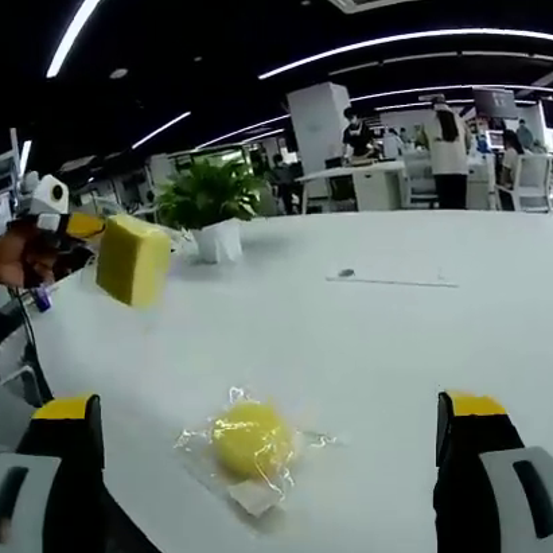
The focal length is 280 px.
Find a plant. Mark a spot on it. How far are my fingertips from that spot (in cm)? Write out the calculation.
Where the fingertips would meet: at (293, 389), depth: about 12.8 cm
Plant: at (209, 194), depth: about 79.5 cm
Forward = object depth - fingertip depth = 79.5 - 12.8 = 66.7 cm
Right of the fingertips: about -18.8 cm
Down from the fingertips: about -28.9 cm
Total distance = sqrt(forward^2 + right^2 + down^2) = sqrt(66.7^2 + (-18.8)^2 + (-28.9)^2) = 75.1 cm
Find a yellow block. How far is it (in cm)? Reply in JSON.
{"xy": [135, 254], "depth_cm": 26.4}
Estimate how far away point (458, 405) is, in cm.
7.8
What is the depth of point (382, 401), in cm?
28.3
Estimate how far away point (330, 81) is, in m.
4.406
